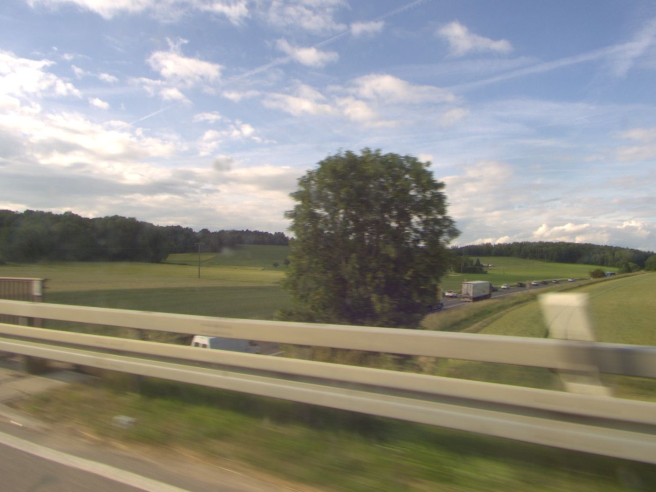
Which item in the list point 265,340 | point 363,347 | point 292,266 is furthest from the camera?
point 265,340

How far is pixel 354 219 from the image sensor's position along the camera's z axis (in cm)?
2438

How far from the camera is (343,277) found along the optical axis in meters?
25.0

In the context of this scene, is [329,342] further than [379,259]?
No

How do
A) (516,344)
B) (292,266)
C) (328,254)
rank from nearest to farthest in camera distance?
(292,266), (328,254), (516,344)

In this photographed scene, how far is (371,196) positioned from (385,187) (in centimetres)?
102

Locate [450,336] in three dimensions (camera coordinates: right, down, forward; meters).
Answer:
(12.97, 9.19, 47.99)

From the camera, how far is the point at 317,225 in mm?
25817

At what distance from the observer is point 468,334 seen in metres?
49.0

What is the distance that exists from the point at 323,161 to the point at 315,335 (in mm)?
8896

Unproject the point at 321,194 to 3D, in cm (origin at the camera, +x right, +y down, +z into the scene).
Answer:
(-35, -259, 2415)

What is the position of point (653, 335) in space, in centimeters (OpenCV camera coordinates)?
(2963, 778, 4095)

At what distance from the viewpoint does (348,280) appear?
2495 centimetres

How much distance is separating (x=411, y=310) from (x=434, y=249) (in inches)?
134

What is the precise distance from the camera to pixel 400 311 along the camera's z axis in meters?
23.6

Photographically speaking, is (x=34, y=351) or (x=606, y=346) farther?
(x=606, y=346)

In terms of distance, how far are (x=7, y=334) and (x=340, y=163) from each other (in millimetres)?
19513

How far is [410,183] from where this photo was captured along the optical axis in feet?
76.5

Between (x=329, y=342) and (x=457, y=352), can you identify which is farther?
(x=457, y=352)

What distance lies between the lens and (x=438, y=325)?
165ft

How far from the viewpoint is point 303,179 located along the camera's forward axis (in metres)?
25.5

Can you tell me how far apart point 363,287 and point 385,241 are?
269cm

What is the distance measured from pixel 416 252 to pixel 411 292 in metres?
2.10
